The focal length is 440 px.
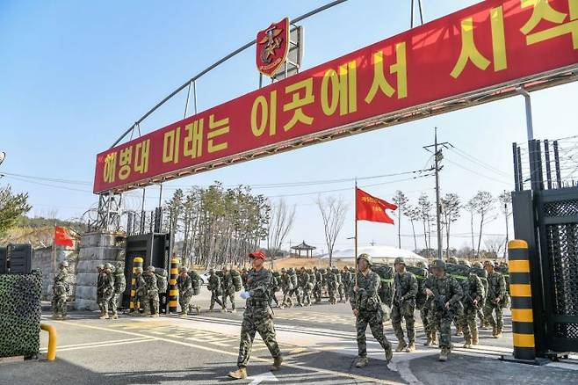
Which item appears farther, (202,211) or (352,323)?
(202,211)

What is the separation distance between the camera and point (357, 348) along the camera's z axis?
8.30 metres

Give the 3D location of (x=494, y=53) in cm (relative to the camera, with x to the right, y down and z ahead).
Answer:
(355, -241, 755)

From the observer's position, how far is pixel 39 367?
20.8 ft

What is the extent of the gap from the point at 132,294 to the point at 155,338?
20.7 feet

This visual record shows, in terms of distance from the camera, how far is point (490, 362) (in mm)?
6895

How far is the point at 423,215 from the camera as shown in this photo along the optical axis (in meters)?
68.9

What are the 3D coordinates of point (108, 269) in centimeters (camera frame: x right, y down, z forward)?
(-574, 244, 1386)

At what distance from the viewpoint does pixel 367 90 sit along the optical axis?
928 centimetres

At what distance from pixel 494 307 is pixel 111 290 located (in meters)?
11.0

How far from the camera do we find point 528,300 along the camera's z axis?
6.88 meters

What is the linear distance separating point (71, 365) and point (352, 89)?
7.37 metres

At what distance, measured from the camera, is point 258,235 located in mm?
61875

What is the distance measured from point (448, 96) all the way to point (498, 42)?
118 cm

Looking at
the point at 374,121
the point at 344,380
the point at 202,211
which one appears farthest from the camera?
the point at 202,211

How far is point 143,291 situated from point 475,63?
38.4 ft

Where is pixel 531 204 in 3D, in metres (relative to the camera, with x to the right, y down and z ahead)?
(4.00, 0.20, 7.20)

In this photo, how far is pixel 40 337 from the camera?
9.15 metres

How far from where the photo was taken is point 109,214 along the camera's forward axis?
16812 mm

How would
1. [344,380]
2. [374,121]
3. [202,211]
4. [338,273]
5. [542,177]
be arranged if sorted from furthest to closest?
[202,211] → [338,273] → [374,121] → [542,177] → [344,380]

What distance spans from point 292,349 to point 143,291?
7692 mm

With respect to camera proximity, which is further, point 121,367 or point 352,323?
point 352,323

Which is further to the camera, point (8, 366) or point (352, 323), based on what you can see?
point (352, 323)
